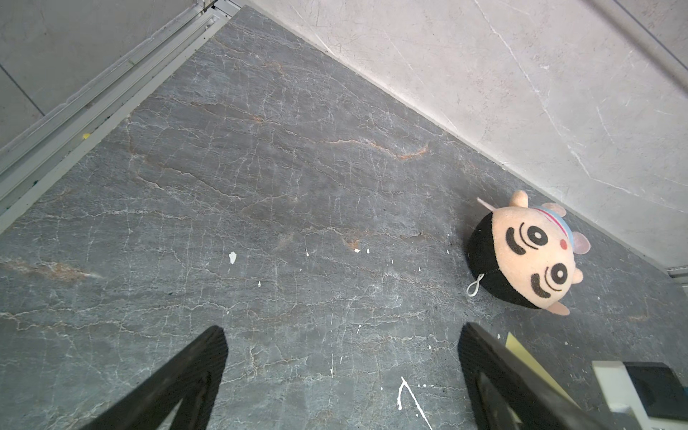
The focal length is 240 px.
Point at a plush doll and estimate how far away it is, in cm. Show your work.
Pixel: (521, 256)
Edge pixels: (514, 303), (538, 207)
Size in pixels = √((538 - 514)² + (303 - 207)²) = 99 px
True size ≈ 11.4 cm
Distance = focal length · true size / size in pixels = 240 · 11.4 / 99 = 27.6 cm
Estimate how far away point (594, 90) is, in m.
0.363
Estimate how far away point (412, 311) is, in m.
0.274
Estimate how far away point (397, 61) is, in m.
0.399
